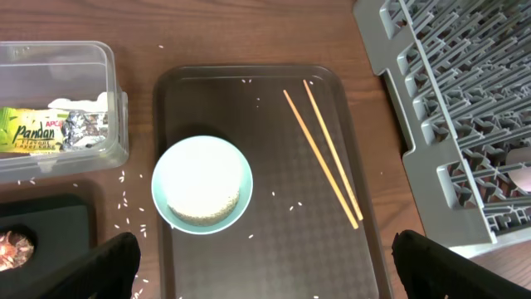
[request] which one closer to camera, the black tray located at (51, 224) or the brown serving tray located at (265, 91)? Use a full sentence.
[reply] Of the brown serving tray located at (265, 91) and the black tray located at (51, 224), the one nearer the lens is the black tray.
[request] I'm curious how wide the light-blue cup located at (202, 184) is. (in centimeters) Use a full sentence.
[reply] The light-blue cup located at (202, 184) measures 12.0 cm across.
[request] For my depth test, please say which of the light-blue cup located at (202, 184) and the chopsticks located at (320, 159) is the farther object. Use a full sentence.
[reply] Between the light-blue cup located at (202, 184) and the chopsticks located at (320, 159), the object deeper in the scene is the chopsticks.
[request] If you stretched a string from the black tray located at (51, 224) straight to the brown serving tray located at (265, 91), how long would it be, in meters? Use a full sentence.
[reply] The vector from the black tray located at (51, 224) to the brown serving tray located at (265, 91) has a length of 0.334 m.
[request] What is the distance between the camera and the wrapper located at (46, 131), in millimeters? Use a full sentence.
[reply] The camera is separated from the wrapper located at (46, 131) by 326 mm.
